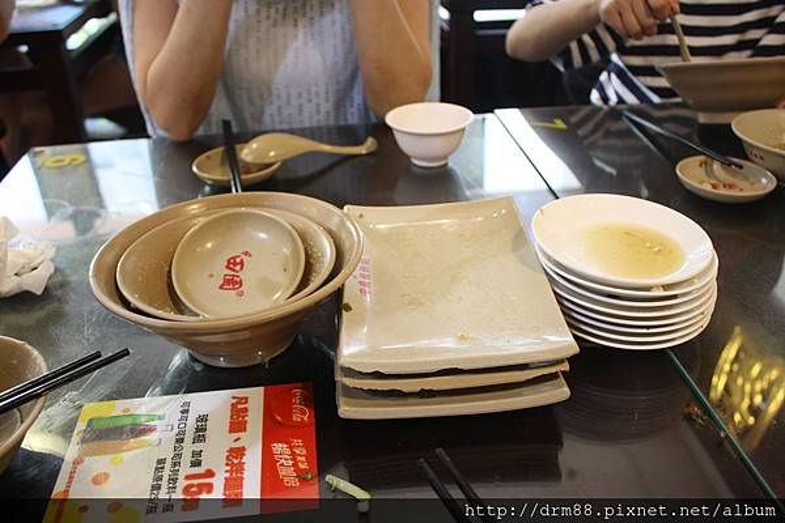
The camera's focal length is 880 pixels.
**The spoon on table near column 295, row 148 and the beige ceramic bowl near column 245, row 328: which is the larger item?**
Between the beige ceramic bowl near column 245, row 328 and the spoon on table near column 295, row 148, the bigger item is the beige ceramic bowl.

**Grasp planning: width of the square ceramic plate near column 448, row 292?**
Width-wise, the square ceramic plate near column 448, row 292 comes in at 15.5 centimetres.

**Tell me the width of the small white bowl near column 237, row 263 in the real world.**
In reality, the small white bowl near column 237, row 263 is 10.1 centimetres wide.

